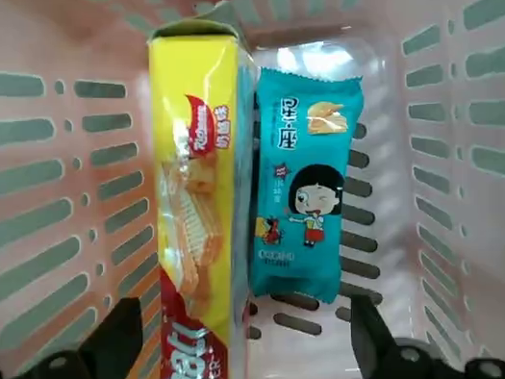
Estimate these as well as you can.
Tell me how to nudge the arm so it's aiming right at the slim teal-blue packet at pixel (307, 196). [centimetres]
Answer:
2.8 to the right, 3.6 up
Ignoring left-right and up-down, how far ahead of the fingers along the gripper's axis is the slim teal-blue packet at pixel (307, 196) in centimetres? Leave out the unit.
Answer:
4.4
